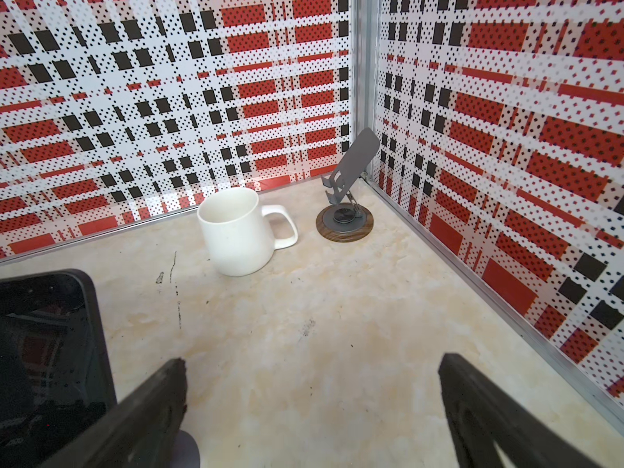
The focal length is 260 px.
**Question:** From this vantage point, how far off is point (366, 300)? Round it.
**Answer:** Depth: 13 in.

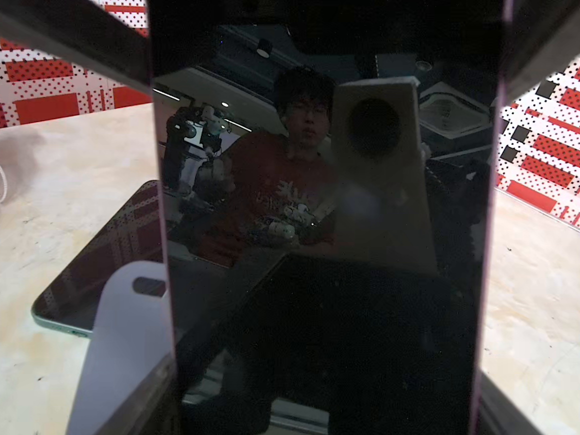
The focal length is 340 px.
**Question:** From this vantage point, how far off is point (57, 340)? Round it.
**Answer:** Depth: 9 in.

